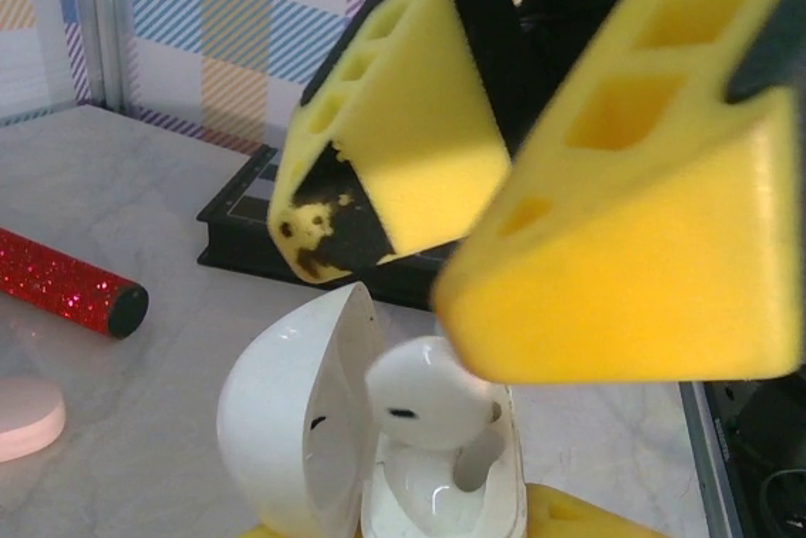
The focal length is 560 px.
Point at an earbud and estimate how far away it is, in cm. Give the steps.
Pixel: (431, 406)
Endpoints: (382, 356), (471, 440)
Span in the image = √((471 − 382)² + (440 − 356)²) = 122 px
Actual span ≈ 1.6 cm
Distance from the camera = focal length × actual span / span in the image = 560 × 1.6 / 122 = 7.3 cm
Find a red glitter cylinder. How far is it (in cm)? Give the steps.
Pixel: (39, 275)
Endpoints: (55, 313), (77, 259)
Span in the image = √((77 − 55)² + (313 − 259)²) = 58 px
Actual span ≈ 3.7 cm
Distance from the camera = focal length × actual span / span in the image = 560 × 3.7 / 58 = 35.7 cm
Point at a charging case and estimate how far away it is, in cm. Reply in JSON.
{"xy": [304, 453], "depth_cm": 5.8}
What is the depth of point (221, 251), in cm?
45.3
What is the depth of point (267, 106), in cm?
69.9
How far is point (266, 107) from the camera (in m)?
0.701
